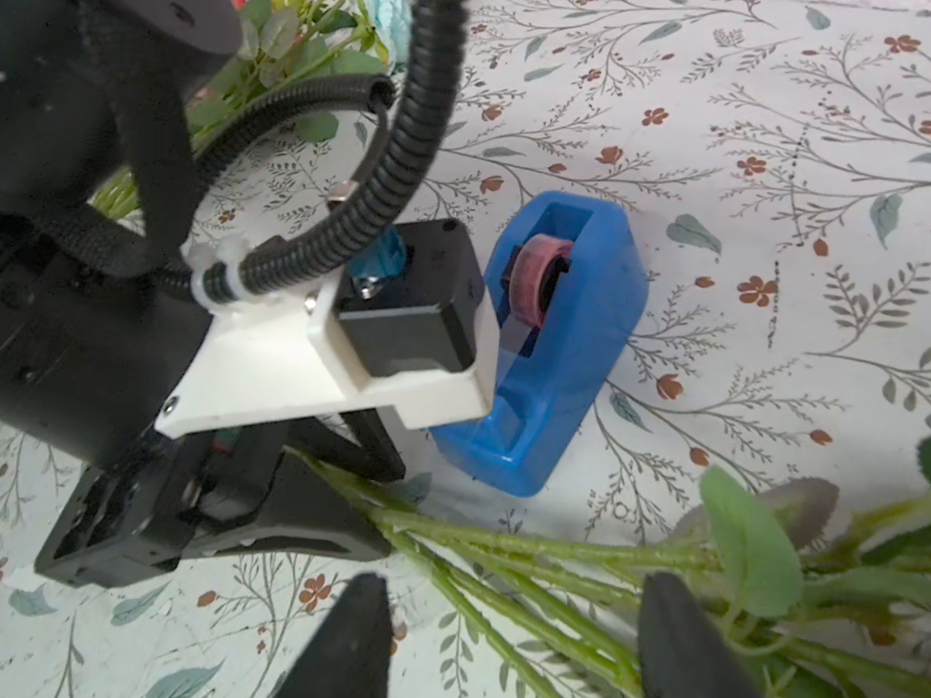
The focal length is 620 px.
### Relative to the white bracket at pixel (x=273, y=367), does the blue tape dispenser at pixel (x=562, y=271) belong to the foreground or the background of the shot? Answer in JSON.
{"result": "the background"}

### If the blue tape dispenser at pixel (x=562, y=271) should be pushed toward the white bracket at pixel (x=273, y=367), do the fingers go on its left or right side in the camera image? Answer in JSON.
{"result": "right"}

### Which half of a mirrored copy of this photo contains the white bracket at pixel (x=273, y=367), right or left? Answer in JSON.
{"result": "right"}

